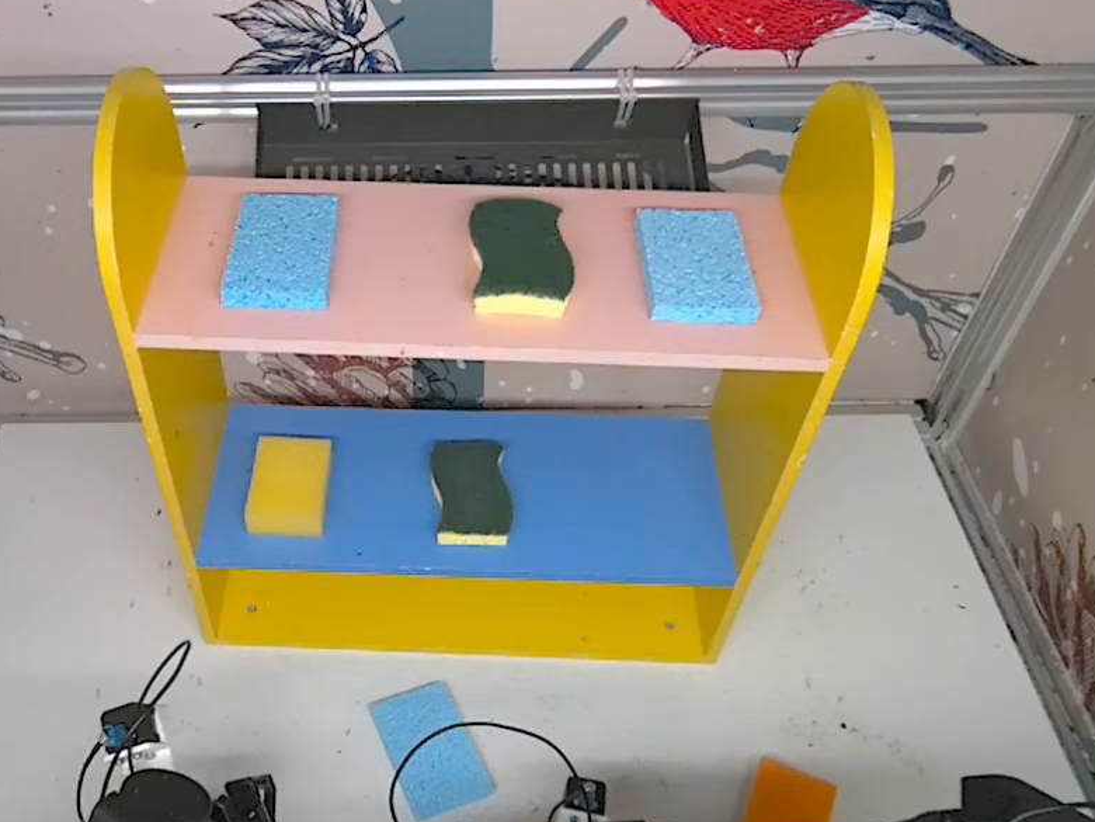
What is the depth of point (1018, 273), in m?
1.098
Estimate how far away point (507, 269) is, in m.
0.738
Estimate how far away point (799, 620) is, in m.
1.066
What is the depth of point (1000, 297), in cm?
112.7
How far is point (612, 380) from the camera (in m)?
1.257
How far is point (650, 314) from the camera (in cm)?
73.1
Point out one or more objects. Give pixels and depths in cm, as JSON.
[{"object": "yellow shelf unit", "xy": [396, 413], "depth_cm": 126.0}, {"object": "black perforated metal tray", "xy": [362, 139], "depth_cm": 95.8}]
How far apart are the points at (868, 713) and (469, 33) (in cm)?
74.3
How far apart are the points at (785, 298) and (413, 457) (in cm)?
37.6
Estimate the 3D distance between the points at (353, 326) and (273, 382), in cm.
52.6
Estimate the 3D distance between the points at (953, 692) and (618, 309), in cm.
56.3
